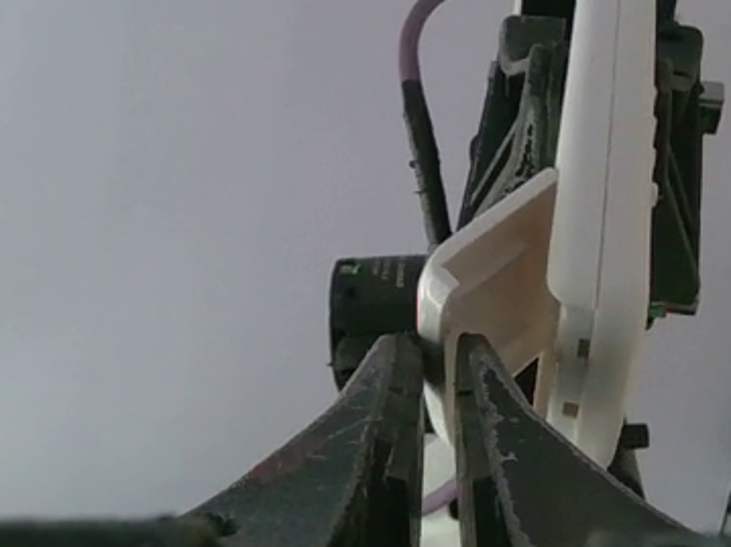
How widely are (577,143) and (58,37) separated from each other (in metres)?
0.662

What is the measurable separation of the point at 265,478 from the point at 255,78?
2.172 feet

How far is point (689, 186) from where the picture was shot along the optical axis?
24.6cm

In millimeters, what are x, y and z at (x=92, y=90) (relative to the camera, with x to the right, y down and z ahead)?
(-219, -149, 731)

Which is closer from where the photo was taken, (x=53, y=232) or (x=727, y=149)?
(x=727, y=149)

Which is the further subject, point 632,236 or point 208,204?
point 208,204

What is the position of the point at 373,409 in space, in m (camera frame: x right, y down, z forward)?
(0.001, 0.016, 0.106)

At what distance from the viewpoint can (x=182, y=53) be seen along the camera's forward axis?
719mm

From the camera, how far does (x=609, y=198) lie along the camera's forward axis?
13.8cm

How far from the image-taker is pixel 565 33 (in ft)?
0.914

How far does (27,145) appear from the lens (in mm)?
746

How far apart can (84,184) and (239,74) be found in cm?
15.8

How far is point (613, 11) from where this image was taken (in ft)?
0.562

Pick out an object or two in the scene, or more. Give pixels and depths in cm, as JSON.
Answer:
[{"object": "remote", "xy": [609, 139], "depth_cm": 14.7}]

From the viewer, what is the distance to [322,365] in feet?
2.526

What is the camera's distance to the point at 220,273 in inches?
29.85

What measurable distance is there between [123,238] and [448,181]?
0.903ft

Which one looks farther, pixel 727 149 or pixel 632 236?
pixel 727 149
